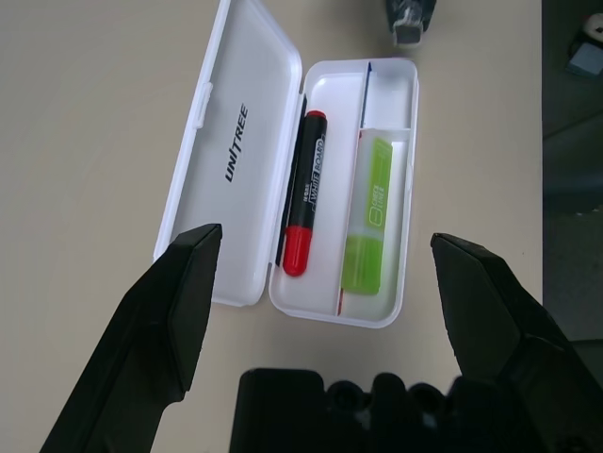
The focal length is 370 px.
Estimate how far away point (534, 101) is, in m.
0.256
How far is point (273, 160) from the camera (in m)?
0.274
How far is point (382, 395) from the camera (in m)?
0.061
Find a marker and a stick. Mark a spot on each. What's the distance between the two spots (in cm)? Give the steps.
Marker: at (307, 193), depth ≈ 26.4 cm
Stick: at (369, 221), depth ≈ 24.3 cm
Gap across the image ≈ 4.5 cm
Depth gap = 26.4 - 24.3 = 2.1 cm
Distance = √(gap across the image² + depth gap²) = √(4.5² + 2.1²) = 5.0 cm
